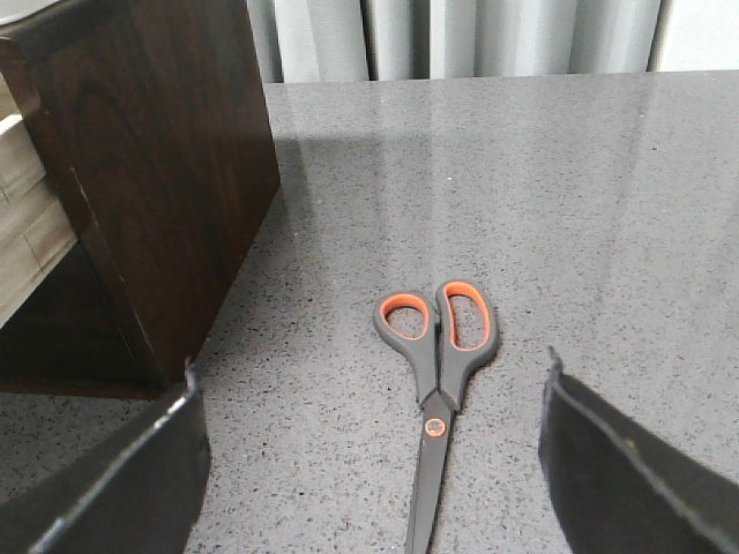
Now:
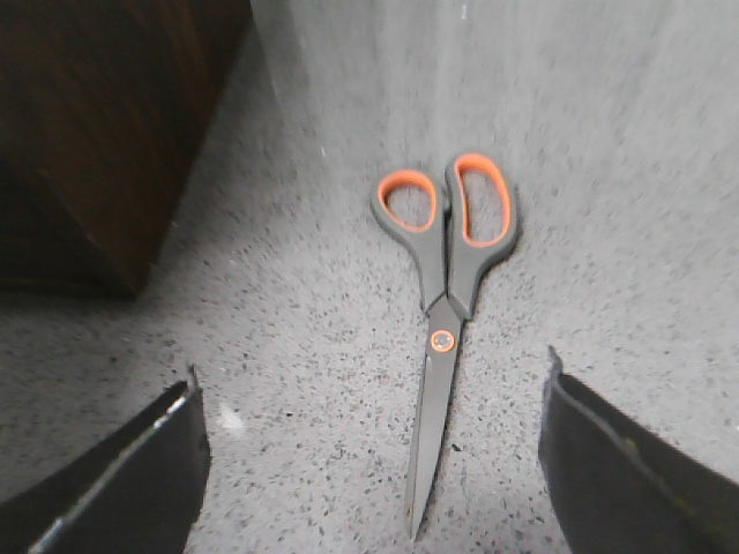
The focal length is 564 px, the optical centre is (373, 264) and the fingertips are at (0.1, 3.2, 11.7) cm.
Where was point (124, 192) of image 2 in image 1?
[175, 304]
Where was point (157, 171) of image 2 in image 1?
[201, 293]
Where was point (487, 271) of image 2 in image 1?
[473, 373]
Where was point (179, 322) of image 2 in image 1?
[208, 417]
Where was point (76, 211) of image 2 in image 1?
[141, 313]
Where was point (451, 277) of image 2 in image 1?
[442, 376]
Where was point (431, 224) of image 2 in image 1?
[424, 334]
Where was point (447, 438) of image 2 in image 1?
[441, 511]
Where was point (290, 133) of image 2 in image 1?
[307, 269]
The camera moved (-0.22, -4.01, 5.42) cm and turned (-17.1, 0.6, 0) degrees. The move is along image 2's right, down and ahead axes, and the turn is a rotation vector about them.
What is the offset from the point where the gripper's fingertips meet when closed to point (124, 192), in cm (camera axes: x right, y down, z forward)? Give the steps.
Match in image 1: (175, 304)
Lens distortion: small
Without the rotation = (175, 304) rotated by (17.1, -0.6, 0) degrees = (163, 133)
Parallax in y = 133 − 192 = -59 px
Pixels from centre = 133 − 264 = -131 px
Depth = (focal length × move down − pixels from centre × move ahead) ÷ parallax = (564 × (-4.01) − (-131) × 5.42) ÷ (-59) = (-2261.64 − (-710.02)) ÷ (-59) = -1551.62 ÷ (-59) = 26.3 cm
Right of the camera = (x − centre x) × depth ÷ focal length = (124 − 373) × 26.3 ÷ 564 = -11.6 cm
Down from the camera = (y − centre y) × depth ÷ focal length = (192 − 264) × 26.3 ÷ 564 = -3.4 cm
From the fingertips = (right, down, depth) − fingertips = (-11.6, -3.4, 26.3) − (0.1, 3.2, 11.7) = (-11.7, -6.6, 14.6) cm
Between the fingers? no
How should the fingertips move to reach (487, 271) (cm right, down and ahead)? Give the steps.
Match in image 1: (473, 373)
Lens distortion: small
Without the rotation = (473, 373) rotated by (17.1, -0.6, 0) degrees = (466, 203)
Parallax in y = 203 − 271 = -68 px
Pixels from centre = 203 − 264 = -61 px
Depth = (focal length × move down − pixels from centre × move ahead) ÷ parallax = (564 × (-4.01) − (-61) × 5.42) ÷ (-68) = (-2261.64 − (-330.62)) ÷ (-68) = -1931.02 ÷ (-68) = 28.4 cm
Right of the camera = (x − centre x) × depth ÷ focal length = (487 − 373) × 28.4 ÷ 564 = 5.7 cm
Down from the camera = (y − centre y) × depth ÷ focal length = (271 − 264) × 28.4 ÷ 564 = 0.4 cm
From the fingertips = (right, down, depth) − fingertips = (5.7, 0.4, 28.4) − (0.1, 3.2, 11.7) = (5.6, -2.8, 16.7) cm
Between the fingers? no
